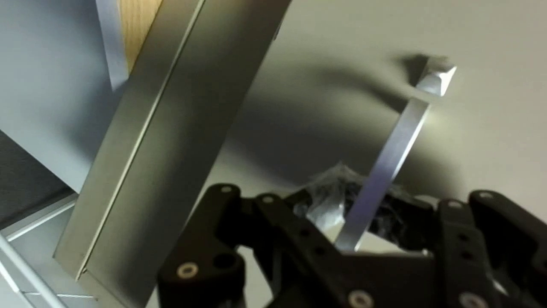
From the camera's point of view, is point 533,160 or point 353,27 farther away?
The more distant is point 353,27.
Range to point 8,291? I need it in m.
Its depth is about 0.751 m.
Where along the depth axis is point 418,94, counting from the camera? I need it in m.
About 0.167 m.
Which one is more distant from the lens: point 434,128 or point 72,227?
Point 72,227 is further away.
